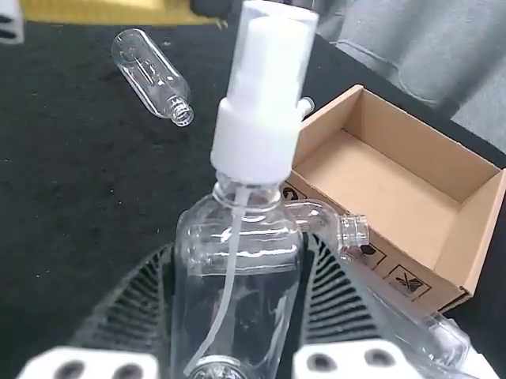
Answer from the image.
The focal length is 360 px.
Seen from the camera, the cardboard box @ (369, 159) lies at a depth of 337 mm.
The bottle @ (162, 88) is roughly 41 mm across.
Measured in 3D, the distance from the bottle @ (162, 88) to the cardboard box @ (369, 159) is 197 mm.
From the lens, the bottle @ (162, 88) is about 300 mm away.
